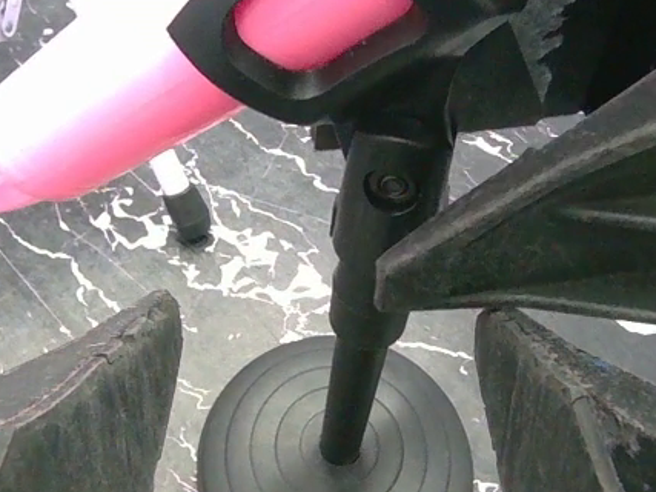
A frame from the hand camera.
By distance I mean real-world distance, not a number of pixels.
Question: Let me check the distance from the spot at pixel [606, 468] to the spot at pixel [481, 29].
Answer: ~6.2 cm

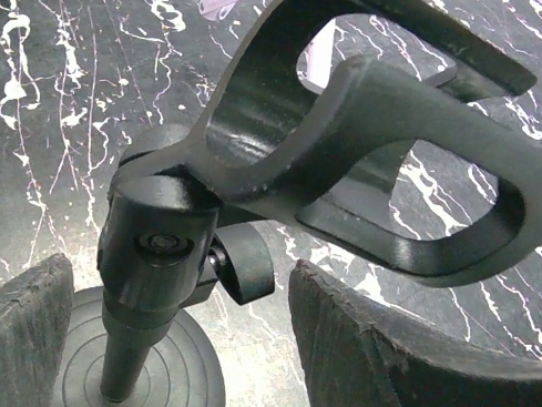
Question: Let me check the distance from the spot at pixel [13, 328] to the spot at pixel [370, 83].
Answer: ~8.3 cm

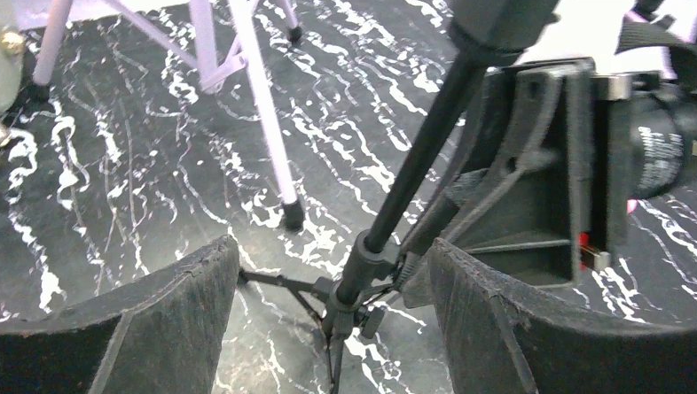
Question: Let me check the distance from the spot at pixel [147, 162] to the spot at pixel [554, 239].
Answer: ~36.6 cm

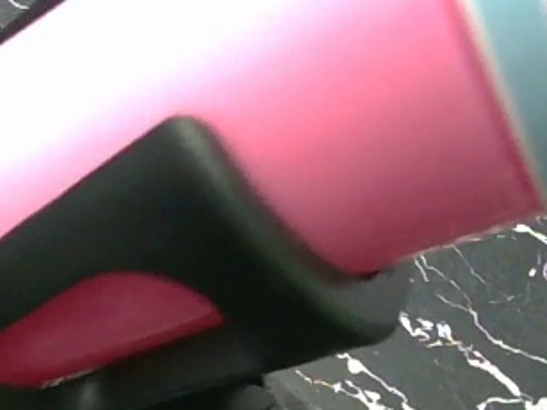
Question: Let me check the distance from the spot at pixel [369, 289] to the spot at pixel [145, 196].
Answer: ~2.4 cm

